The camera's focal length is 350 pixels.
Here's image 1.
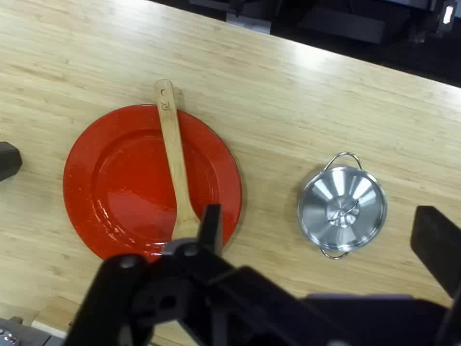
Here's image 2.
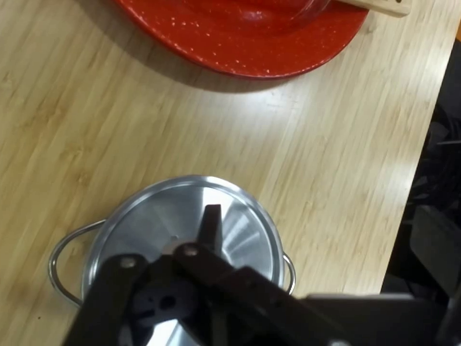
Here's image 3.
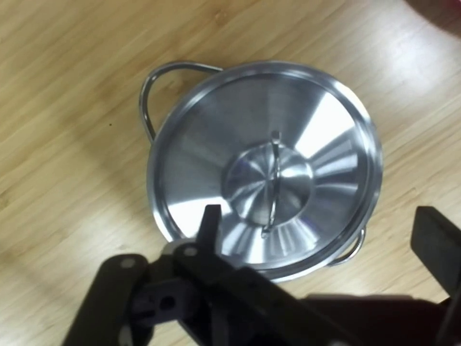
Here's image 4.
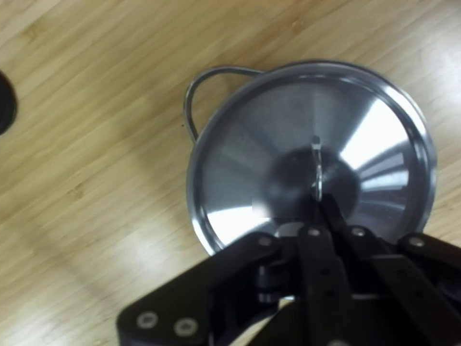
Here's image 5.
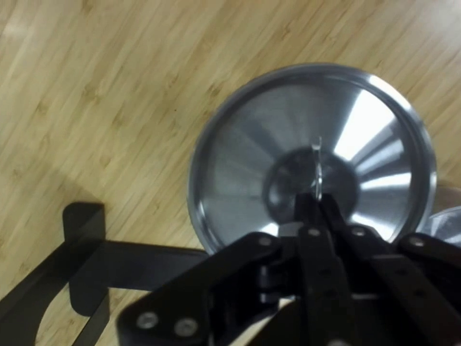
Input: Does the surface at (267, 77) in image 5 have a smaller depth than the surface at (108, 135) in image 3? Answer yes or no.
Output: Yes
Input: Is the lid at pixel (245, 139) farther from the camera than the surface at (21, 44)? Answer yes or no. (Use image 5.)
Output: No
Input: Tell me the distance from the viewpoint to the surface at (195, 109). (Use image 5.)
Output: Approx. 28.0 centimetres
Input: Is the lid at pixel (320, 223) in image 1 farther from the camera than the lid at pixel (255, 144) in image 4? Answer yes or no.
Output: Yes
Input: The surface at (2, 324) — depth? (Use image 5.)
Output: Approx. 18.3 centimetres
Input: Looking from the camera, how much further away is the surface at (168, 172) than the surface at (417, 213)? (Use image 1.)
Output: Approx. 37.9 centimetres
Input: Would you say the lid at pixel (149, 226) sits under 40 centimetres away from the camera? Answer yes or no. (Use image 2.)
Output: Yes
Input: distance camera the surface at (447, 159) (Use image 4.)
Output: Approx. 21.7 centimetres
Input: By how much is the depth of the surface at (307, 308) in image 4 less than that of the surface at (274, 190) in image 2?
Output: 20.9 centimetres
